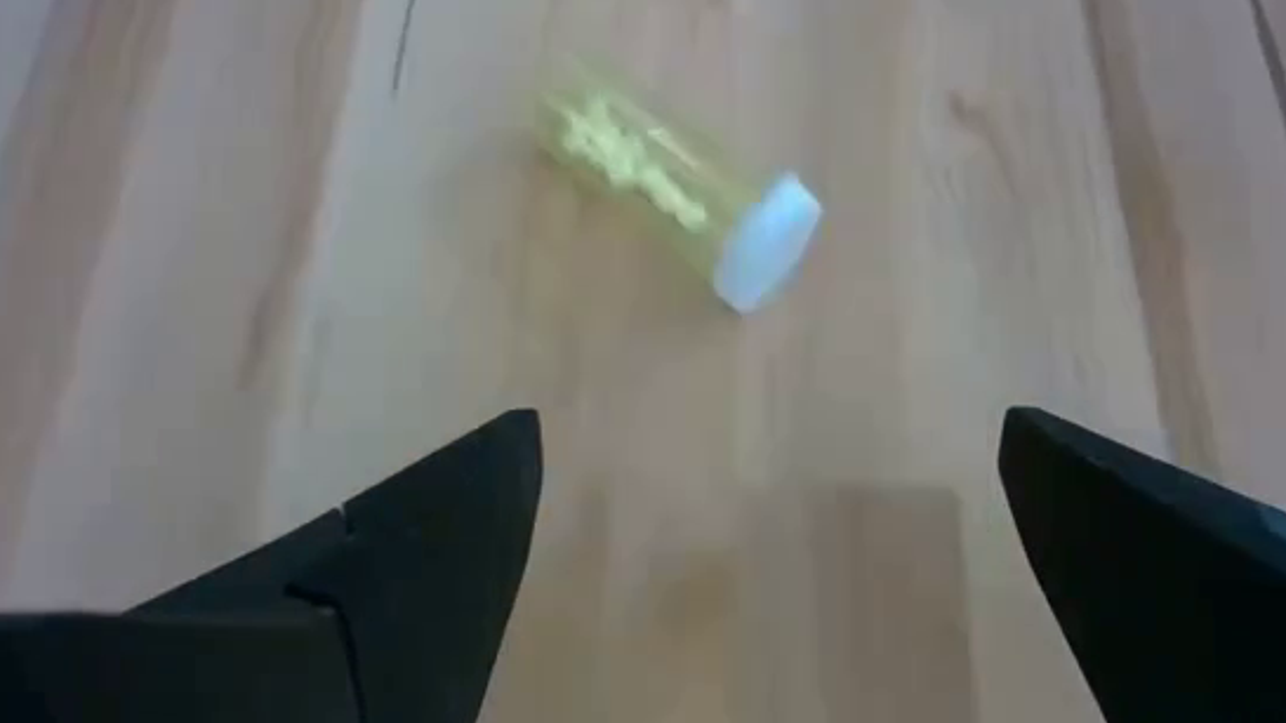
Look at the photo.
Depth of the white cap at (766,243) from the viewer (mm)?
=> About 152 mm
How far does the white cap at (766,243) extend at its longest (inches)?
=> About 1.1 in
